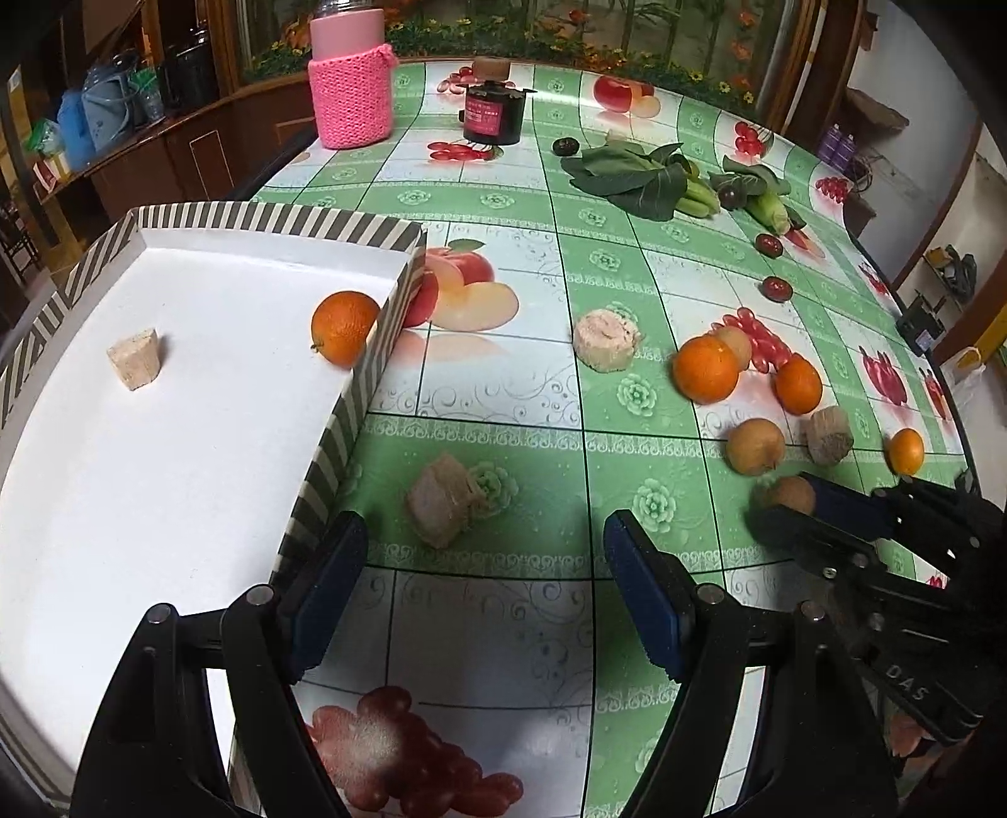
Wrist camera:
<question>For moving the tan chunk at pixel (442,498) to the pink knitted jar, state the direction in the image: up or down.
[1] down
[2] up</question>
<answer>[2] up</answer>
<question>Is the tan chunk too wide relative to a 40 millimetres gripper opening?
[1] Yes
[2] No</question>
<answer>[2] No</answer>
<question>Along the camera's depth axis, is the tan chunk closer or farther than the pink knitted jar?
[1] closer
[2] farther</question>
<answer>[1] closer</answer>
